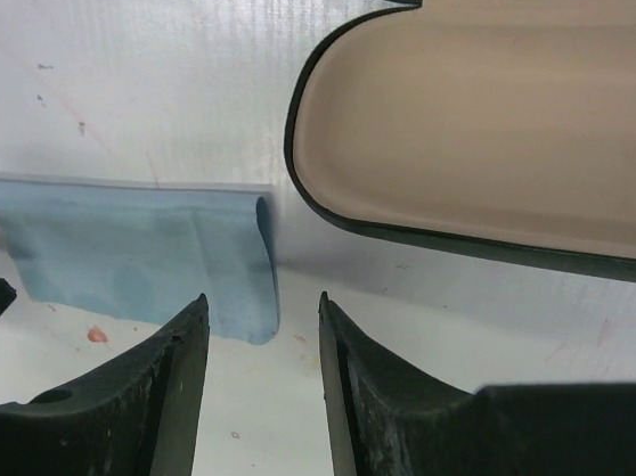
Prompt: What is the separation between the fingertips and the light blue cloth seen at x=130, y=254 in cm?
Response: The gap is 7.3cm.

